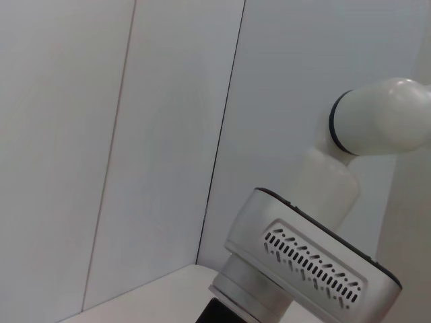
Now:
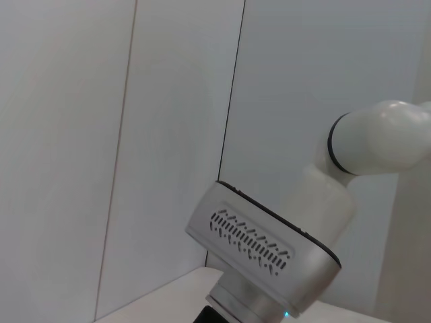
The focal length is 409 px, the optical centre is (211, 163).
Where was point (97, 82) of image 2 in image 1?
[94, 67]
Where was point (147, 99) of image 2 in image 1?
[144, 89]
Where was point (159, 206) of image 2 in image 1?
[152, 199]
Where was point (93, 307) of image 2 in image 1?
[81, 297]
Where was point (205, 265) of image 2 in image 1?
[196, 262]
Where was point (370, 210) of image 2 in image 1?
[364, 212]
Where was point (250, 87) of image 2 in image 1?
[248, 85]
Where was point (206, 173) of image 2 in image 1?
[201, 169]
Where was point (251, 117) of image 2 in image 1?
[248, 115]
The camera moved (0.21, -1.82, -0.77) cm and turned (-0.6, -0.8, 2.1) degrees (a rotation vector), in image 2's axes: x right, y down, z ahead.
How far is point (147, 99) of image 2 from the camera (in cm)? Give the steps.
In image 1: (144, 89)
Lens distortion: small
With the camera's turn undone = (144, 89) rotated by (0.6, 0.8, -2.1) degrees = (147, 87)
Parallax in y = 87 − 99 = -12 px
Pixels from centre = 87 − 163 = -76 px
Depth = (focal length × move down − pixels from centre × move ahead) ÷ parallax = (409 × (-1.82) − (-76) × (-0.77)) ÷ (-12) = (-744.38 − 58.52) ÷ (-12) = -802.9 ÷ (-12) = 66.9 cm
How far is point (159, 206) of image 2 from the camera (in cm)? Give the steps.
In image 1: (152, 199)
Lens distortion: small
With the camera's turn undone = (152, 199) rotated by (0.6, 0.8, -2.1) degrees = (159, 197)
Parallax in y = 197 − 206 = -9 px, too small to triangulate
Depth ≈ 76.1 cm
